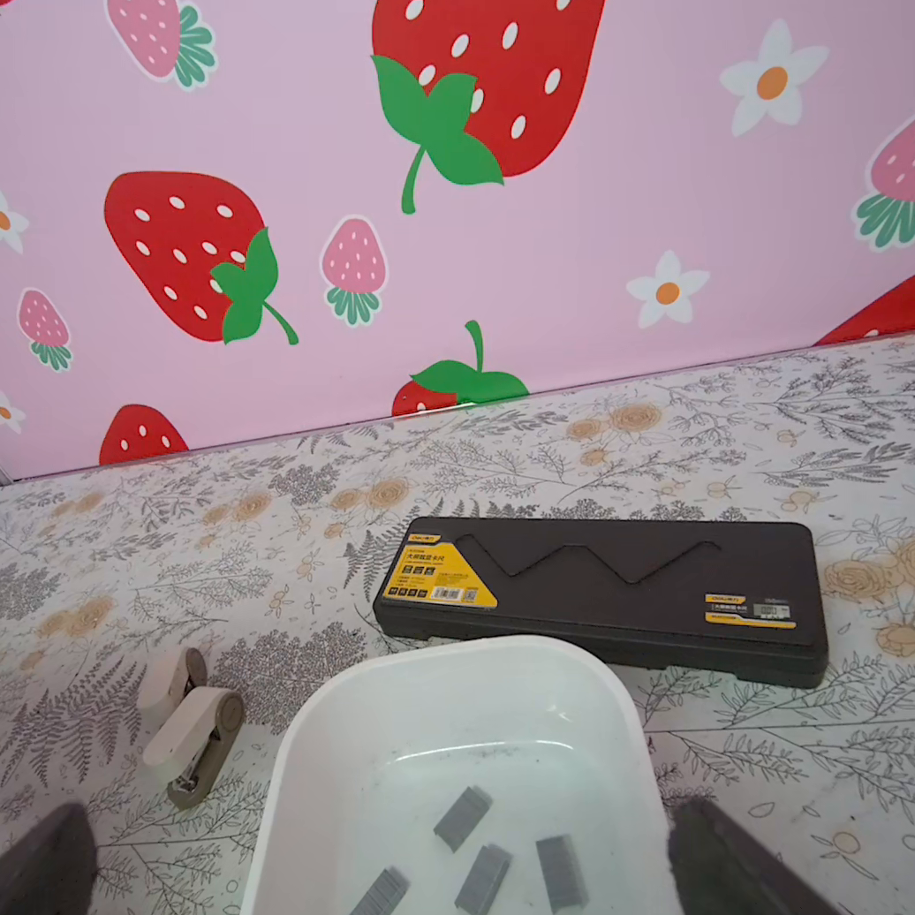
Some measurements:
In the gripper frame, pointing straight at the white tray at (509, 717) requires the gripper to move down.
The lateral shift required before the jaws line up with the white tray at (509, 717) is 6.7 centimetres to the right.
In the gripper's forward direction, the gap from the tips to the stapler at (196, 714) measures 20.9 centimetres.
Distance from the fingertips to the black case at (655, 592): 28.0 centimetres.
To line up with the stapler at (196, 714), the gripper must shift left.
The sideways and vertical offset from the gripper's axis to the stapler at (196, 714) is 11.1 centimetres to the left and 18.6 centimetres down.
